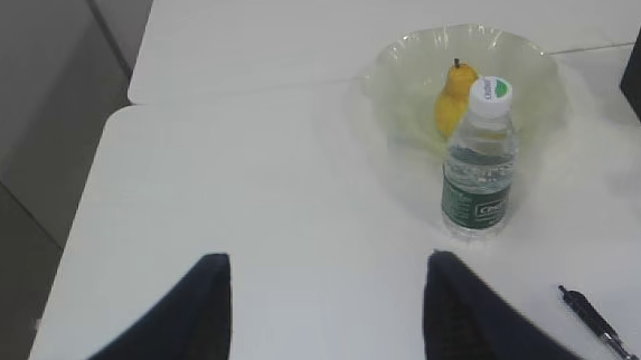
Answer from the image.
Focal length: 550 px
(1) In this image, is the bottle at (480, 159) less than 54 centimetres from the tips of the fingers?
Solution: yep
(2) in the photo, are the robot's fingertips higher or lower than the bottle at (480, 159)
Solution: lower
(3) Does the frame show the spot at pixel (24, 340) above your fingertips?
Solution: nope
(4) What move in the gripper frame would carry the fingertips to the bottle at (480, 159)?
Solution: right 13.1 centimetres / down 9.9 centimetres / forward 31.9 centimetres
